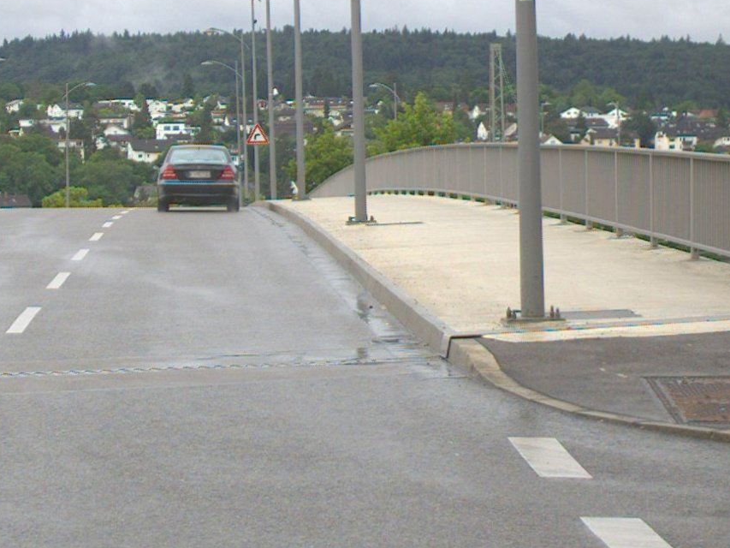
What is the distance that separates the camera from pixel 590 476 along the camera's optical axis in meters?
14.2

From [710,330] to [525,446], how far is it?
4.97 metres

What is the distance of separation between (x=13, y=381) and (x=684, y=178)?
40.5 feet

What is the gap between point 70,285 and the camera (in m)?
29.2

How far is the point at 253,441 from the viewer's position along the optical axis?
15232mm

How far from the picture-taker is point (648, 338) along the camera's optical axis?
19.4 m

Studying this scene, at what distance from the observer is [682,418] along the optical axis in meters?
16.4

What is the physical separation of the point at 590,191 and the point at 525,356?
60.8 ft

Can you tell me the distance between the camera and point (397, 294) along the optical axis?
27.0m

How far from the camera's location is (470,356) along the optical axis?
19.6m

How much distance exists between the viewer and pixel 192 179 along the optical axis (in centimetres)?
5931

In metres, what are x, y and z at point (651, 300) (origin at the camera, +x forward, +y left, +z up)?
(22.98, -2.23, -0.21)

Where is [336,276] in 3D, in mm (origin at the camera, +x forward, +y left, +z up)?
(30821, 295, -26)

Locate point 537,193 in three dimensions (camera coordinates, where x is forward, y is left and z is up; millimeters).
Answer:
(43069, -2510, 1176)

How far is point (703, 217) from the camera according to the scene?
28503mm

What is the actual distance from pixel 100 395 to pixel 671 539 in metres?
5.97
